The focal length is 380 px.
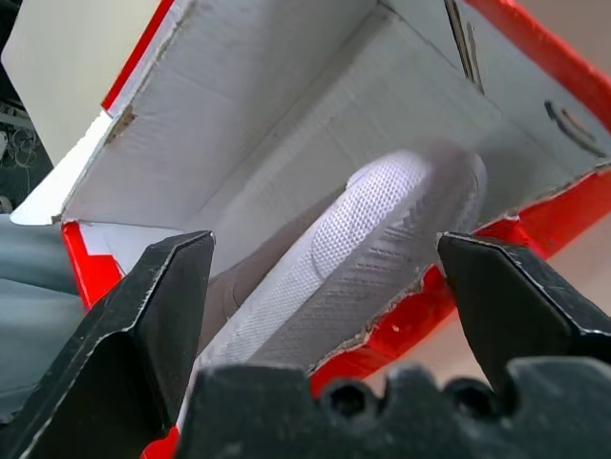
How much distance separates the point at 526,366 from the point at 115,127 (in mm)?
188

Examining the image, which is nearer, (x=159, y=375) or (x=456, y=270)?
(x=159, y=375)

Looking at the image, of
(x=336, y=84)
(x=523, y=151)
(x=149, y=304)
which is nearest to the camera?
(x=149, y=304)

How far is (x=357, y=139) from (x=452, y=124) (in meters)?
0.05

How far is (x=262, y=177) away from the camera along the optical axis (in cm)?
24.3

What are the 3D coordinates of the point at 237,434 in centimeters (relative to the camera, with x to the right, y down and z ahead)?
(-0.7, 2.4, 4.3)

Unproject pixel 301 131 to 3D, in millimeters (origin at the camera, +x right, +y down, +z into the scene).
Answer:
(0, -59, 229)

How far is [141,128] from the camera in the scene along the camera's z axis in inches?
7.42

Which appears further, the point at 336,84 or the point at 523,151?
the point at 336,84

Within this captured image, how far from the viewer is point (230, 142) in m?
0.23

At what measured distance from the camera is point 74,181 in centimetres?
19.2

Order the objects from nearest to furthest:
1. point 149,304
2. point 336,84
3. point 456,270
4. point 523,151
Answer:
point 149,304
point 456,270
point 523,151
point 336,84

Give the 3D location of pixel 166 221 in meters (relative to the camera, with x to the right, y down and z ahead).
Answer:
(-0.090, -0.005, 0.253)

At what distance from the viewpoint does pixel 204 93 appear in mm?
194

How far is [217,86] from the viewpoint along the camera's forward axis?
19.6 cm

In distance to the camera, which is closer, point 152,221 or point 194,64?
point 194,64

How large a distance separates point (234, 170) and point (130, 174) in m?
0.07

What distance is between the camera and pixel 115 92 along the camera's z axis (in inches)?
7.23

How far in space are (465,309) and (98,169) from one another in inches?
7.19

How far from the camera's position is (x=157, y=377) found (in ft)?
0.20

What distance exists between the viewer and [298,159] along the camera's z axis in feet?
0.75

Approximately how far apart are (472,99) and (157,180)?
17.4 centimetres

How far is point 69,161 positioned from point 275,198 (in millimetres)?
115
